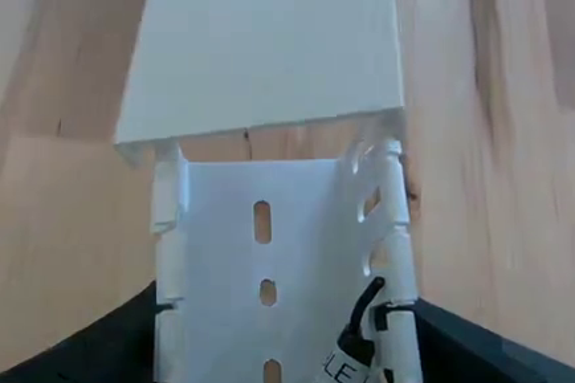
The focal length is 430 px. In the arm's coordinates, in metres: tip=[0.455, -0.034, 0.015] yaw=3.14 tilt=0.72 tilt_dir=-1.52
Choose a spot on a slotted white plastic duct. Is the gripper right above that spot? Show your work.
Slotted white plastic duct: at (262, 294)
Going straight down, the gripper lands at: (273, 306)
Error right in the picture ≈ -0.002 m
Error up in the picture ≈ 0.001 m
Picture right, in the arm's axes = (cos(yaw), sin(yaw)) = (cos(3.14), sin(3.14)) = (-1.000, 0.002)
Picture up, in the arm's axes = (-sin(yaw), cos(yaw)) = (-0.002, -1.000)
Move = error right × picture right + error up × picture up = -0.002 × (-1.000, 0.002) + 0.001 × (-0.002, -1.000) = (0.002, -0.001) m
Goal = tip + move = (0.455, -0.034) + (0.002, -0.001) = (0.457, -0.035) m
Length of the move = √(0.002² + (-0.001)²) = 0.002 m
Lined up (within 0.02 m)? 0.002 < 0.02, so yes
